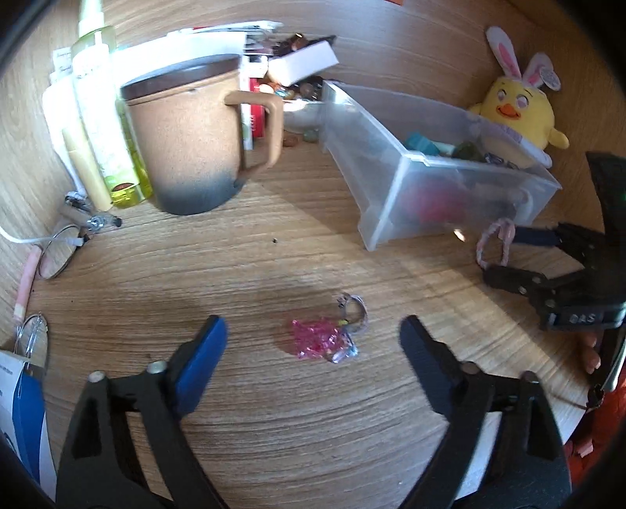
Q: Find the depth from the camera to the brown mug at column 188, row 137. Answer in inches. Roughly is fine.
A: 5 in
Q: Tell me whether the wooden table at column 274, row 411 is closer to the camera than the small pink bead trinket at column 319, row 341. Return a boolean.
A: True
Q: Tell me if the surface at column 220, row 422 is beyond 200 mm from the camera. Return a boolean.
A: False
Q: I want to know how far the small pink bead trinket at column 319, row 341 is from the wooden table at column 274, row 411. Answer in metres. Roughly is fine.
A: 0.05 m
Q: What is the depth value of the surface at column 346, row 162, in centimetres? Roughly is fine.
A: 19 cm
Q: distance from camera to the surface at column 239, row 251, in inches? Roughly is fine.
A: 6 in
